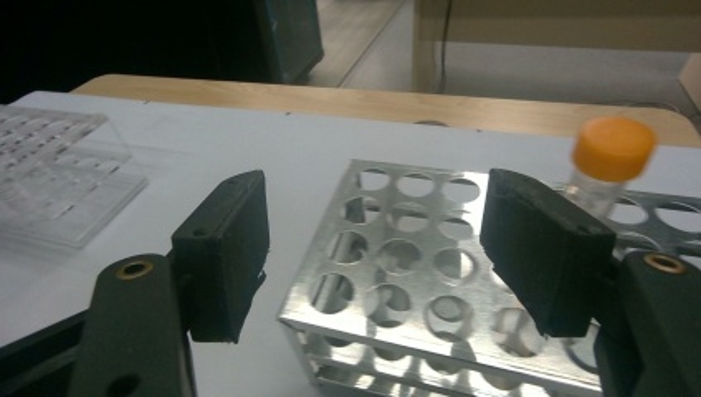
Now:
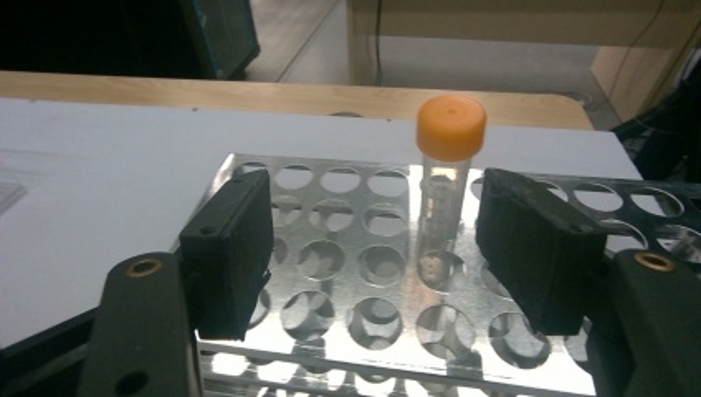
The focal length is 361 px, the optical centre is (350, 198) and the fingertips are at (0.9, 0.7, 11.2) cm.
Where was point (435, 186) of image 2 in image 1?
[586, 202]
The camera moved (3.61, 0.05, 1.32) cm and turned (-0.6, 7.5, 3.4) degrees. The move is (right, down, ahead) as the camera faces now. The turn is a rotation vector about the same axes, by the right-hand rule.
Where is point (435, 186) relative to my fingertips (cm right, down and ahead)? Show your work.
Same point in image 1: (586, 202)
Lens distortion: small
Corrected for the turn = (586, 202) rotated by (0.6, -7.5, -3.4) degrees = (523, 186)
Disparity in x = 523 - 435 = 88 px
Pixels from centre = 523 - 350 = 173 px
Depth = (focal length * move right - pixels from centre * move ahead) / disparity = (361 * 3.61 - 173 * 1.32) / 88 = (1303.21 - 228.36) / 88 = 1074.85 / 88 = 12.2 cm
Right of the camera = (x - centre x) * depth / focal length = (435 - 350) * 12.2 / 361 = 2.9 cm
Down from the camera = (y - centre y) * depth / focal length = (186 - 198) * 12.2 / 361 = -0.4 cm
From the fingertips = (right, down, depth) - fingertips = (2.9, -0.4, 12.2) - (0.9, 0.7, 11.2) = (2.0, -1.1, 1.0) cm
Would the fingertips close on that exact spot? maybe
